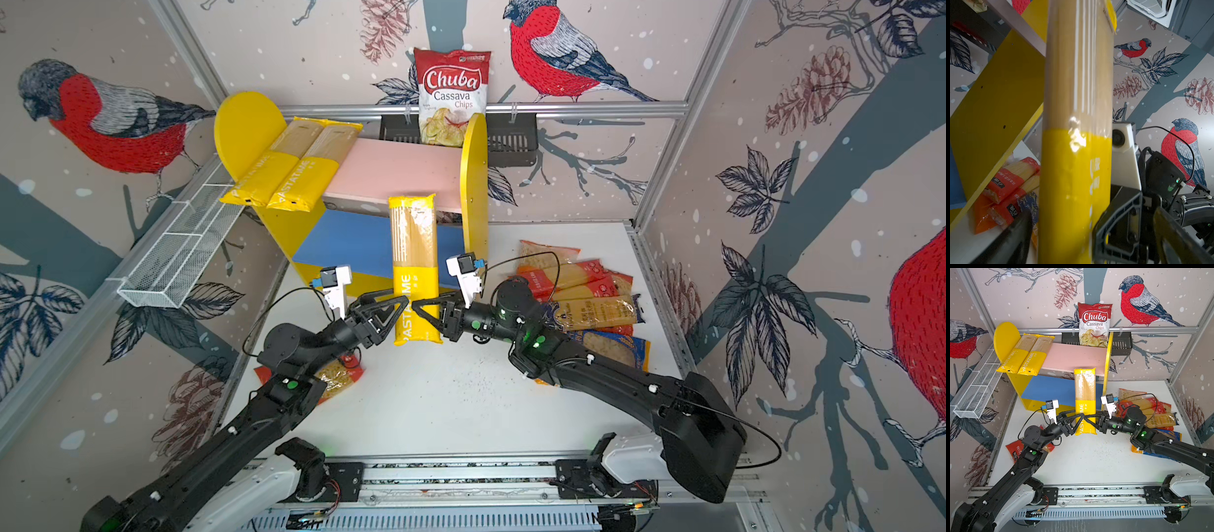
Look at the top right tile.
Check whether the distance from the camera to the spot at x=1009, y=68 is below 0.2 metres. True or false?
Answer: False.
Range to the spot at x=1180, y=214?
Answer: 28 centimetres.
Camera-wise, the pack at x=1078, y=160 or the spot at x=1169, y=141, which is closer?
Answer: The pack at x=1078, y=160.
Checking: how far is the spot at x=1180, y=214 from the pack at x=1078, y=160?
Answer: 32 centimetres.
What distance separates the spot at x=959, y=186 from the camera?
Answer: 28 centimetres.
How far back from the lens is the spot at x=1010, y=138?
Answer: 25 centimetres.
